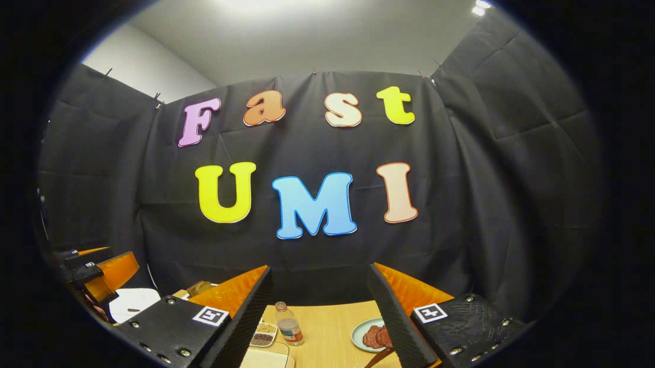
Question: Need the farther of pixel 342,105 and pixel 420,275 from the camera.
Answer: pixel 342,105

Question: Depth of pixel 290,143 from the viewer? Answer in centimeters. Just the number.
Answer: 85.2

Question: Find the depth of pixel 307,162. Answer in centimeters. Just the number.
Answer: 83.5

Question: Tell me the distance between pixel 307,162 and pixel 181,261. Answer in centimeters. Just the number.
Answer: 85.8

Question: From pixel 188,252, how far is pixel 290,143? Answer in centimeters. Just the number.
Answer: 79.1

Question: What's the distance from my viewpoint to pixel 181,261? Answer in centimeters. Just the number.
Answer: 66.9

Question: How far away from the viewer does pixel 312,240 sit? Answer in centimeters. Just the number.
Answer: 76.5

